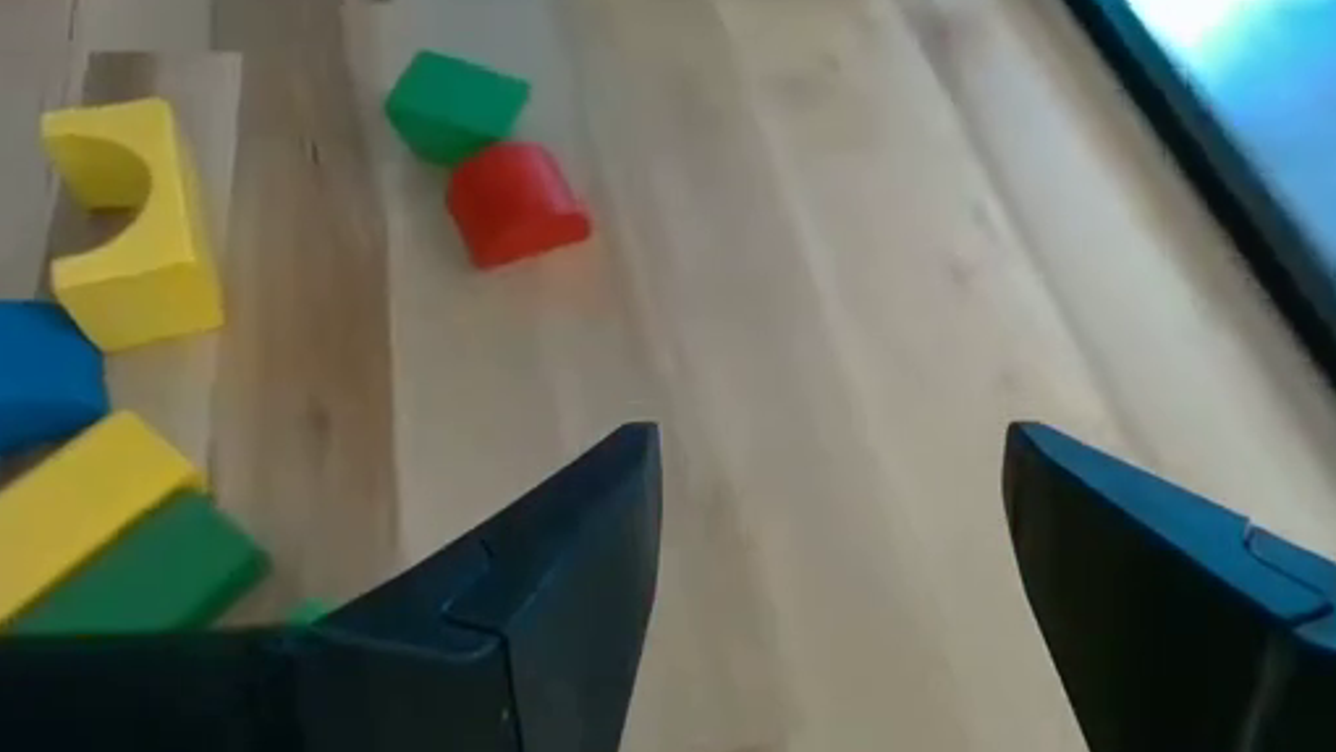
- If this image were shown on a transparent display and viewed from its front, is the green cube at (459,100) to the left or right of the yellow bar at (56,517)?
- right
- If pixel rows were numbered from the bottom of the photo upward, which of the yellow bar or the yellow arch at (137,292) would sit on a lower-numbered row?
- the yellow bar
- Suppose the green cube at (459,100) slid a tiny bit right within the picture. Would its on-screen distance from the yellow bar grow?
- yes
- Does a band rising from the image's bottom edge touch the yellow bar before it touches the yellow arch?
- yes
- With left and right reversed by mistake, which of the yellow arch or the red block at (517,208) would be picked as 'the one on the right'?
- the yellow arch
- If the yellow arch tows the red block at (517,208) behind it, which way is the pair heading in the image, right or left?
- left
